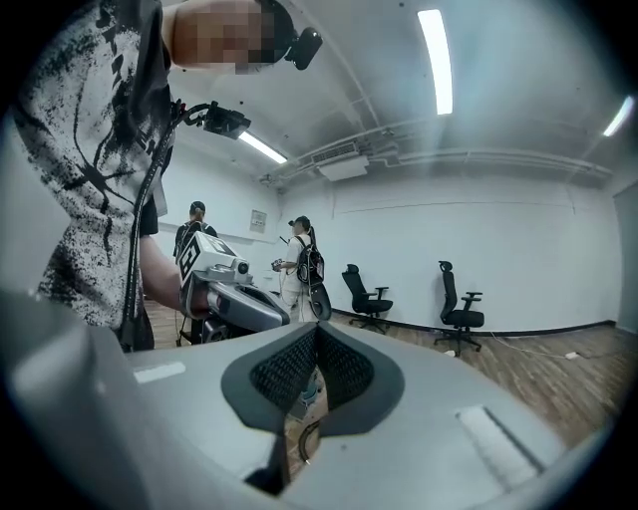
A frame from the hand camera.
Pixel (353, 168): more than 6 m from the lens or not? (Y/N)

N.

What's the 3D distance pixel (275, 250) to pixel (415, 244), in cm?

About 331 cm.

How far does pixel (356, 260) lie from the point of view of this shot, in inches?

About 112 in.

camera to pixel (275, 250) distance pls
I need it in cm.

About 403 cm.

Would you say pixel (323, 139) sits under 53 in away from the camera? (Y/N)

N.

